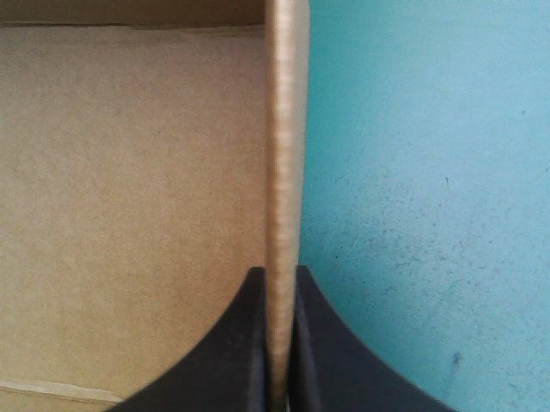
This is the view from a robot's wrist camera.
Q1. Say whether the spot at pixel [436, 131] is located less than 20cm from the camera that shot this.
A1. No

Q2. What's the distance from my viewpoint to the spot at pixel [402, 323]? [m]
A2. About 0.34m.

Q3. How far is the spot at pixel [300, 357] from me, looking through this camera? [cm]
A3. The depth is 8cm.

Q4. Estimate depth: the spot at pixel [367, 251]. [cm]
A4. 37cm, roughly.

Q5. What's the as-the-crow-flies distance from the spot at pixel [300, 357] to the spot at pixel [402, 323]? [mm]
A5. approx 293mm

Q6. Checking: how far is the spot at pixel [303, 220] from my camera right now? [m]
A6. Roughly 0.40m from the viewpoint.

